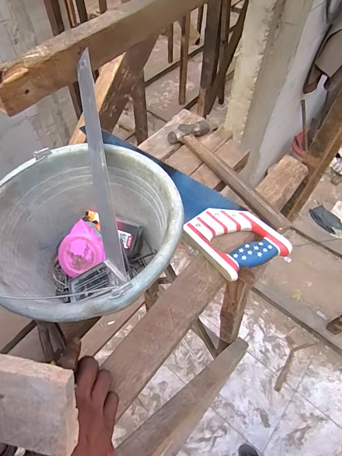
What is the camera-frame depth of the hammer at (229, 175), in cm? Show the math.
Edge pixels: (174, 130), (290, 226)
Actual size parallel to the image plane ≈ 29.8 cm
Size in pixels = sqrt((290 - 174)^2 + (226 - 130)^2) = 151 px
Focal length ≈ 300 px
Distance from the camera = focal length * actual size / size in pixels = 300 * 29.8 / 151 = 59.2 cm
